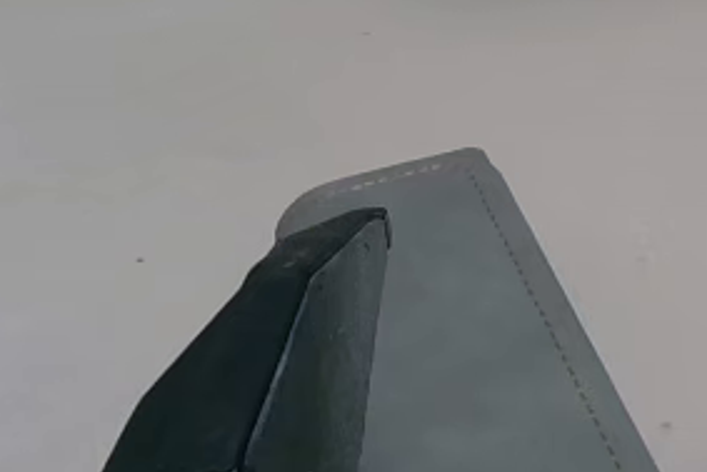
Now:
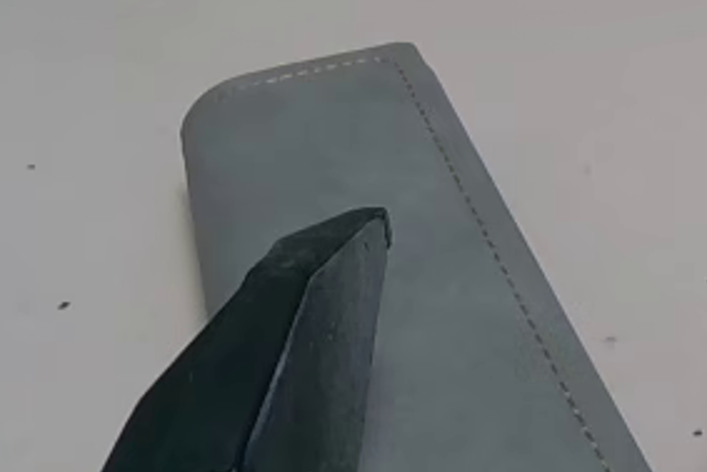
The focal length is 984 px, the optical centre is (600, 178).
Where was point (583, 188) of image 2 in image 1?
[639, 279]
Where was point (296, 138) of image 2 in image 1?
hidden
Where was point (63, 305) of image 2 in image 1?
hidden
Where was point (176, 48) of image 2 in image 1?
[262, 143]
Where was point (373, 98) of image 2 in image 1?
[448, 204]
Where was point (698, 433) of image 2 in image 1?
out of view
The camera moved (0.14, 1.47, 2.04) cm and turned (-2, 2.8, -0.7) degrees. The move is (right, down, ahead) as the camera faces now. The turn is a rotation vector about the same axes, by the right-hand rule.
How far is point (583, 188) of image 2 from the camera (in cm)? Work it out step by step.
In image 1: (639, 279)
Lens distortion: small
Corrected for the turn = (639, 279) rotated by (2, -2.8, 0.7) degrees = (590, 245)
Disparity in y = 245 − 188 = 57 px
Pixels from centre = 245 − 178 = 67 px
Depth = (focal length × move down − pixels from centre × move ahead) ÷ disparity = (984 × 1.47 − 67 × 2.04) ÷ 57 = (1446.48 − 136.68) ÷ 57 = 1309.8 ÷ 57 = 23.0 cm
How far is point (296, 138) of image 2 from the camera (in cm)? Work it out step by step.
In image 1: hidden, so can't triangulate
Depth by eye ≈ 19.9 cm
